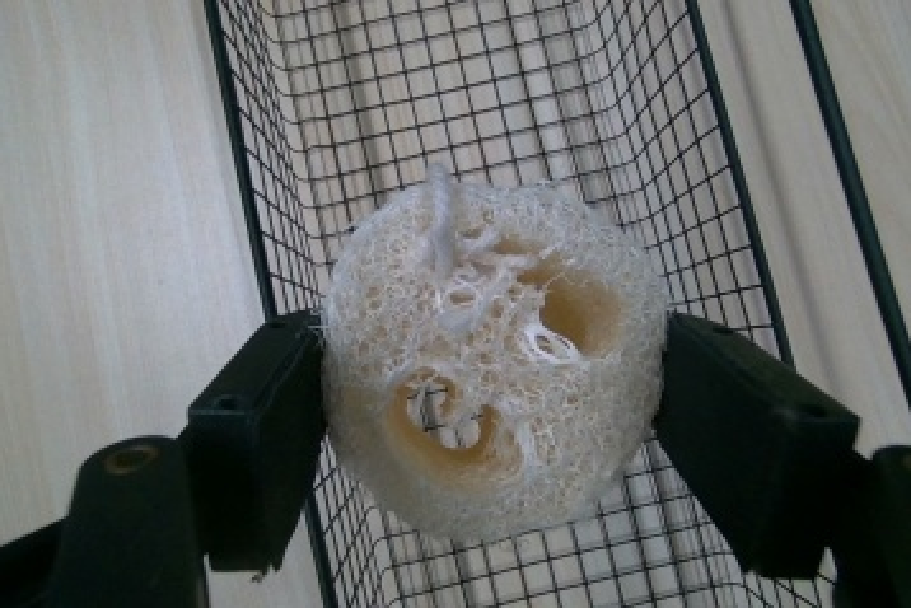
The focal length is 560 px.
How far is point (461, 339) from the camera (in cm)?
8.6
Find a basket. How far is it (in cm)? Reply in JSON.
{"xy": [530, 92], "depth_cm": 24.7}
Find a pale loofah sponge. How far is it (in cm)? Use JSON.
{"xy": [494, 309], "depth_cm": 8.6}
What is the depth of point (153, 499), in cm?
5.7
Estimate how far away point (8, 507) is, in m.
0.237
